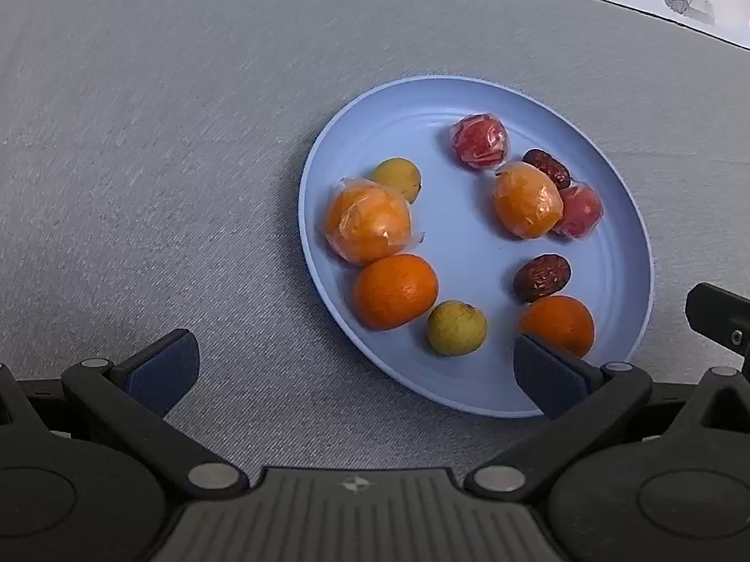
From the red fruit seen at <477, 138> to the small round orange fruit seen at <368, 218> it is 3.7 inches.
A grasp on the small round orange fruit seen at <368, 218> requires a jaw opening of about 1.5 inches.
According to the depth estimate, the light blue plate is 11.0 inches from the camera.
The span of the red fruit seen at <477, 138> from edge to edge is 1.3 inches.
